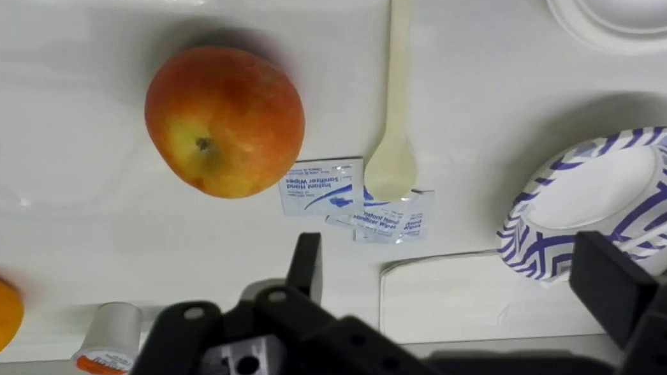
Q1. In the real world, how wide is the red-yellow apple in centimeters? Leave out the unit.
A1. 7.6

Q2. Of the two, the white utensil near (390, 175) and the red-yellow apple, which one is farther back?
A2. white utensil

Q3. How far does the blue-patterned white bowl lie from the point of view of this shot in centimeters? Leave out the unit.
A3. 36.7

